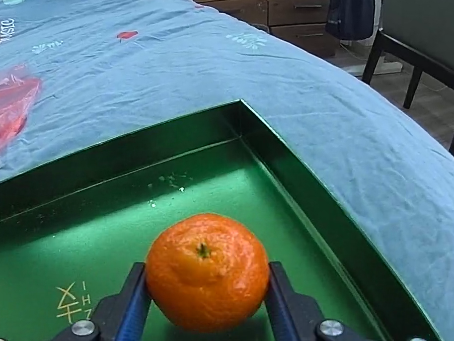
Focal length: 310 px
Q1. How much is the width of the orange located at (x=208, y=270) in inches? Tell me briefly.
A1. 1.6 in

